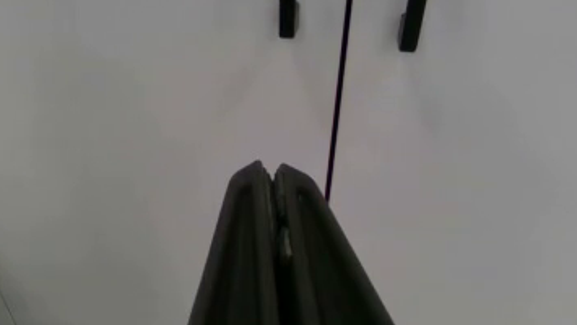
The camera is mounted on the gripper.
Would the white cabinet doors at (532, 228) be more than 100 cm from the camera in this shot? No.
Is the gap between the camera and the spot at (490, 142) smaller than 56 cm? Yes.
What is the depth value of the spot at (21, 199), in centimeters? 52.2 cm.
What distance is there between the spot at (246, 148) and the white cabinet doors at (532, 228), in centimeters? 26.4 cm.
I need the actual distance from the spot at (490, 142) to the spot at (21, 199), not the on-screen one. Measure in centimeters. 44.9 cm.
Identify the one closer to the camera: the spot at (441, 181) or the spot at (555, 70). The spot at (555, 70).
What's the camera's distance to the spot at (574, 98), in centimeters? 41.4 cm.
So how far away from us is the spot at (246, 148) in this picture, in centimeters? 46.1 cm.
